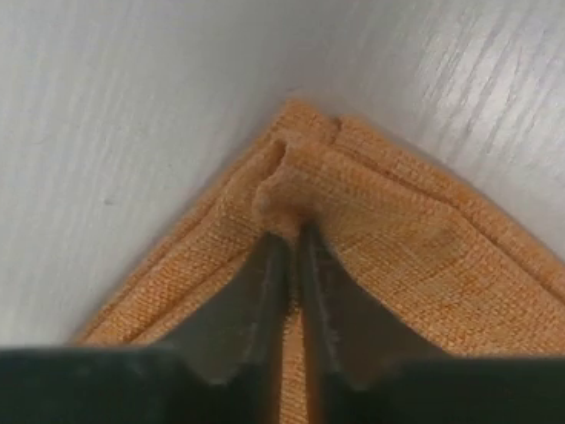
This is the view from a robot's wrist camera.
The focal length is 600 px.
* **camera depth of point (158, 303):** 16 cm.
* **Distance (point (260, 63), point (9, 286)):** 10 cm.
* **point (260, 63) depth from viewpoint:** 14 cm.
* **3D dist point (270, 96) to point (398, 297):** 6 cm.
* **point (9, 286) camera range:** 17 cm.
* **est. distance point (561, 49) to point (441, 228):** 5 cm.
